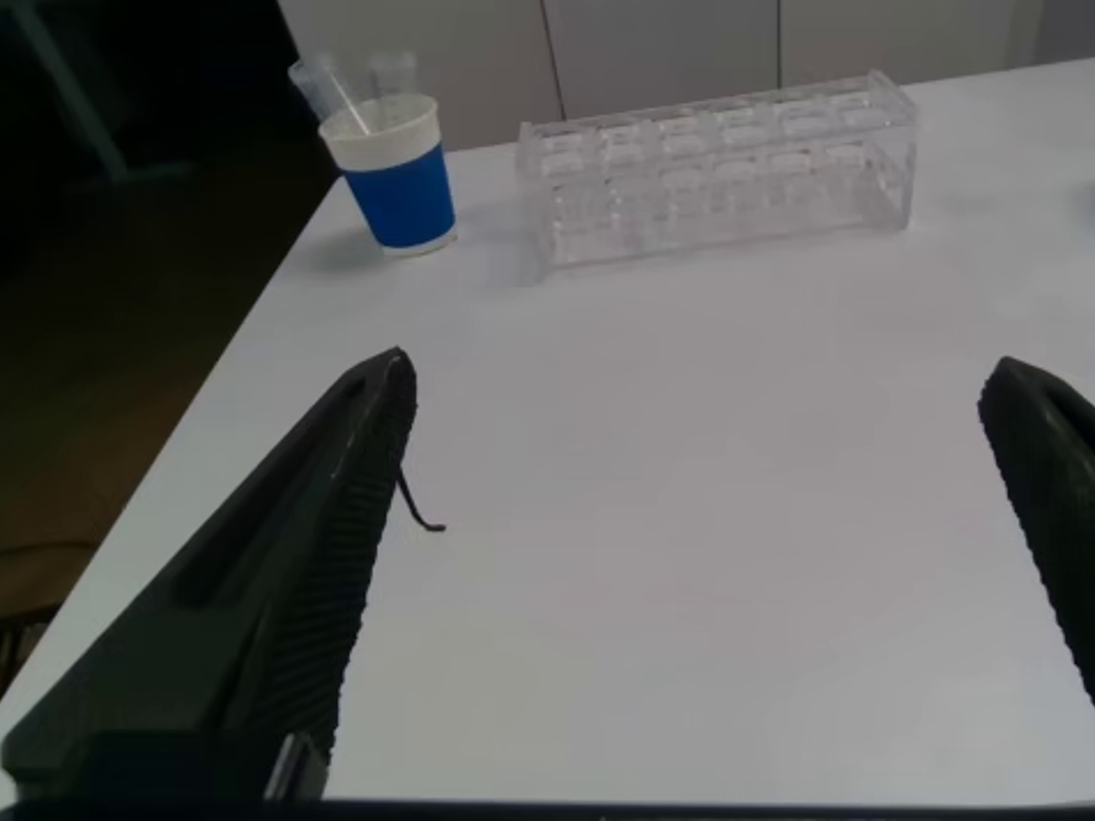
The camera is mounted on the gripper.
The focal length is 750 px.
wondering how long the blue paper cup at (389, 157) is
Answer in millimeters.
101 mm
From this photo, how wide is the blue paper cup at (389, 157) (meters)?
0.063 m
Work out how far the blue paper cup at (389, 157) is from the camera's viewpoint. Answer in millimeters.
476 mm
